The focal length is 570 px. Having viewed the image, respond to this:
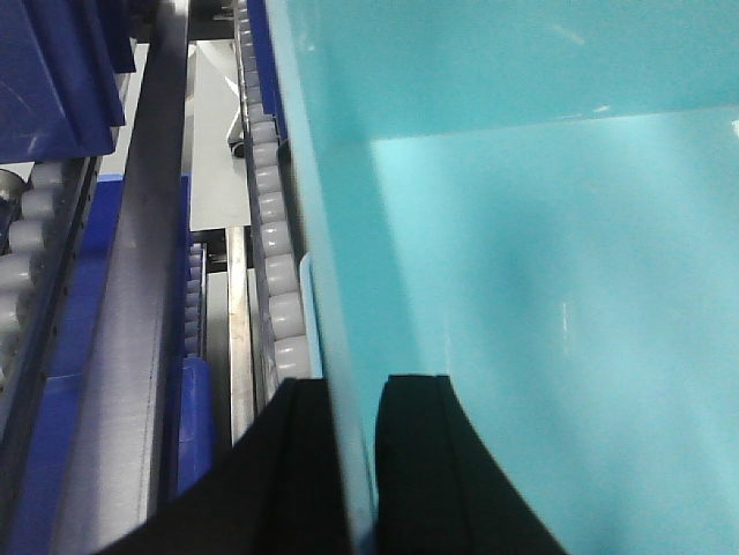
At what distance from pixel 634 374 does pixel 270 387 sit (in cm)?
23.0

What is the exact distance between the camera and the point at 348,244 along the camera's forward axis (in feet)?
0.73

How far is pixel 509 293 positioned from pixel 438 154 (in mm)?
62

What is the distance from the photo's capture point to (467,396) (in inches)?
7.93

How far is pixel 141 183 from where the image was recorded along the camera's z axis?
0.42 m

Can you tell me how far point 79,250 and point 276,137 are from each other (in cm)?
21.0

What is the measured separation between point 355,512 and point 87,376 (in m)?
0.28

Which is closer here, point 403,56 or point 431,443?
point 431,443

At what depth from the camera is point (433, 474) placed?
81 millimetres

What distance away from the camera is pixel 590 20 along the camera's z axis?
0.680 ft

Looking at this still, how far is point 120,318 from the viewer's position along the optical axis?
0.33 m

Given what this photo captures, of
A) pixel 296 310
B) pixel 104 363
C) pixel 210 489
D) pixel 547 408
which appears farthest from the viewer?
pixel 296 310

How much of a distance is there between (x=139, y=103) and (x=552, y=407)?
43.5cm

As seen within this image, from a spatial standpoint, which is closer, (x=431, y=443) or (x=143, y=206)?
(x=431, y=443)

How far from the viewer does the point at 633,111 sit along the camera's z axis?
239 mm

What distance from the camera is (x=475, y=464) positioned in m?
0.08

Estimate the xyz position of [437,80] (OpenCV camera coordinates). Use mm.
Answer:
(31, -64, 214)

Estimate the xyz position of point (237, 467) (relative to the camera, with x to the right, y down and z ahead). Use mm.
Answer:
(-17, 31, 82)

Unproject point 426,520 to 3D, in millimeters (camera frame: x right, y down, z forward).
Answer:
(9, 34, 72)

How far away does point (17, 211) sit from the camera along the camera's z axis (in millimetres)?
446

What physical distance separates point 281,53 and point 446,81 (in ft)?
0.29

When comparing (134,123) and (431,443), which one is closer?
(431,443)

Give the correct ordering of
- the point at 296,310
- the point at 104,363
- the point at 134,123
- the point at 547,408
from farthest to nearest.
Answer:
the point at 134,123
the point at 296,310
the point at 104,363
the point at 547,408
